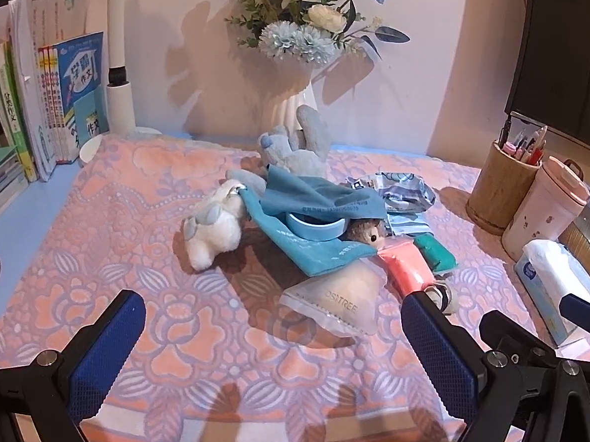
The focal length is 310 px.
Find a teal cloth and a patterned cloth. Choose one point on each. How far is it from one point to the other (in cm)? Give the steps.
Teal cloth: pixel (314, 215), depth ≈ 29.3 cm
Patterned cloth: pixel (114, 250), depth ≈ 28.4 cm
Difference in the image plane ≈ 20.6 cm
Depth difference = 29.3 - 28.4 = 0.9 cm
Total distance = √(difference in the image plane² + depth difference²) = √(20.6² + 0.9²) = 20.6 cm
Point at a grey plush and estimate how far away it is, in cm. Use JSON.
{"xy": [299, 150], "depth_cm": 36.7}
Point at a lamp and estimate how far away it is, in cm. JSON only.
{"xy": [119, 20], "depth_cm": 38.6}
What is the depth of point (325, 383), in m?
0.200
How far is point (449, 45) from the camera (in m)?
0.456
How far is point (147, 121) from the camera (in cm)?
55.7
